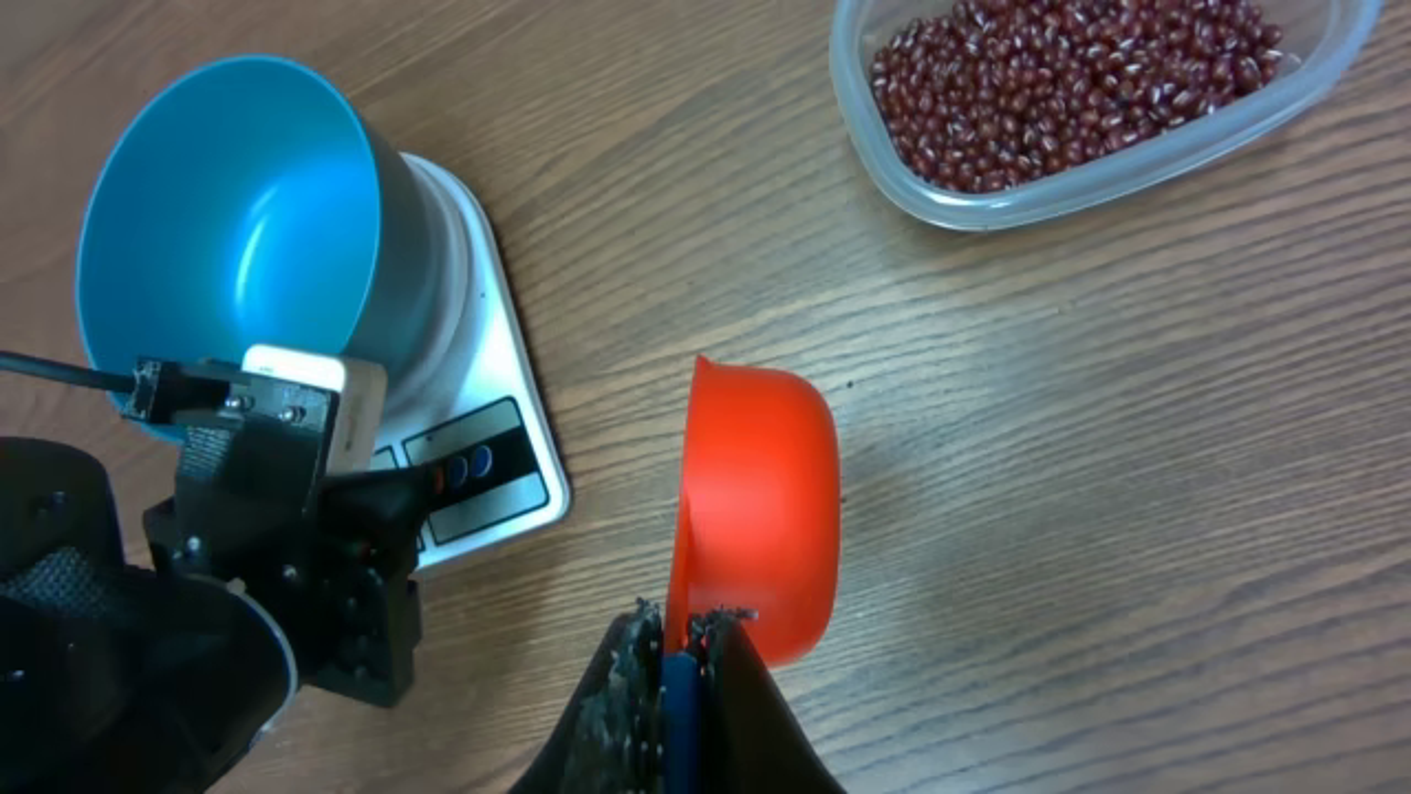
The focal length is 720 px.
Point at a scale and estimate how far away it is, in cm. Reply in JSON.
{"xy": [464, 411], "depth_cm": 35.1}
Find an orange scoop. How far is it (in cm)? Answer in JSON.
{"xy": [757, 510], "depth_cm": 12.5}
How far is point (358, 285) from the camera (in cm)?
35.7
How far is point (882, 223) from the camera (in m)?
0.324
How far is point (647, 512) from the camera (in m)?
0.341
